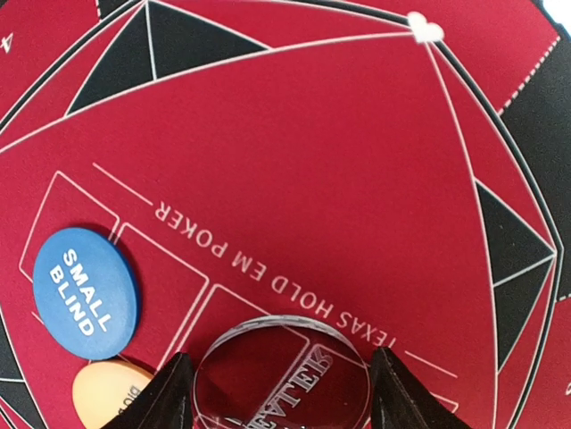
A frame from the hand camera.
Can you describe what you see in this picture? I see a red and black Texas Hold'em poker mat with a blue small blind disc and a partly hidden orange disc on it, and my dark gripper fingers on either side of a clear, round-rimmed object at the bottom.
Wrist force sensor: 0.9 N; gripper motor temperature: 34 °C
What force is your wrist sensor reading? 0.9 N
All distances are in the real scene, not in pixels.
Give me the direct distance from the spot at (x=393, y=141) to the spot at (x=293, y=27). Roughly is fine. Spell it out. Five centimetres
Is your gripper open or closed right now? Open
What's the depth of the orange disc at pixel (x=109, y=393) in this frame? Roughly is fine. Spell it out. Nine centimetres
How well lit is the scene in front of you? Brightly and clearly lit
